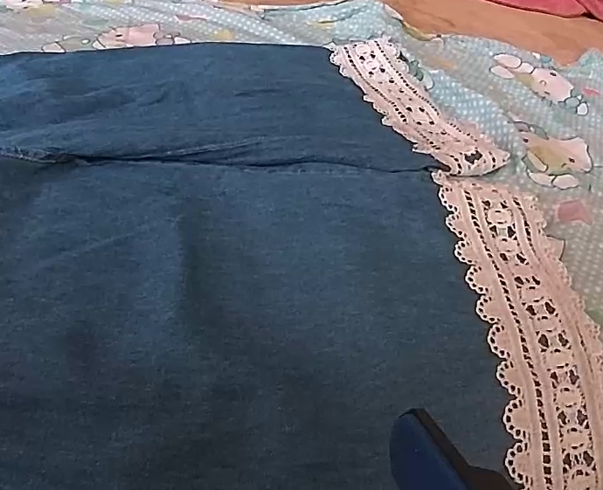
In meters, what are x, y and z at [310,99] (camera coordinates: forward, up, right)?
(0.401, 0.111, 0.010)

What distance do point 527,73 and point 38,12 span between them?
1.778 ft

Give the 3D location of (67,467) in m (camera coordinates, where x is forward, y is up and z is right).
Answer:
(0.164, -0.079, -0.079)

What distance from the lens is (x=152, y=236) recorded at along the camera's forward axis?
0.824 feet

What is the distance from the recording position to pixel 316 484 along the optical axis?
18.0 cm

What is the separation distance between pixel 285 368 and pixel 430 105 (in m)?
0.299

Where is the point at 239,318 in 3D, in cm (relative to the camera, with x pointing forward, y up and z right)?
(22.2, -3.1, -2.5)

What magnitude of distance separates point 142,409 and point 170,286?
0.062 metres

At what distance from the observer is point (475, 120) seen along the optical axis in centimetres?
42.4

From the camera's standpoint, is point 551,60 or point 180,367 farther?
point 551,60

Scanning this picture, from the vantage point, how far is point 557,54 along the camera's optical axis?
67.4 centimetres

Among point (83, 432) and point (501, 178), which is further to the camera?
point (501, 178)

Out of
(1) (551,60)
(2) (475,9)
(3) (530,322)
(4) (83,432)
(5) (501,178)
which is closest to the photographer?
(4) (83,432)

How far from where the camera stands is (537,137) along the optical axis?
1.386 ft

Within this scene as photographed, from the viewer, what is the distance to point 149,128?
0.323 meters

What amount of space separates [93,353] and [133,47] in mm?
323

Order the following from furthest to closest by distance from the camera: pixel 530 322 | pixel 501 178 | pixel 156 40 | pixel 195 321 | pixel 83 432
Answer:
pixel 156 40 > pixel 501 178 > pixel 530 322 > pixel 195 321 > pixel 83 432

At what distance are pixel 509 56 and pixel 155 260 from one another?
1.652ft

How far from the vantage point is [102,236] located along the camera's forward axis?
0.247 m

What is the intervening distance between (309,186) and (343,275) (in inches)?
2.63

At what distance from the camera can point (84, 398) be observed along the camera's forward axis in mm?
182

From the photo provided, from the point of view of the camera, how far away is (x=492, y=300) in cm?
25.0

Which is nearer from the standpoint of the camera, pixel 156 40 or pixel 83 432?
pixel 83 432
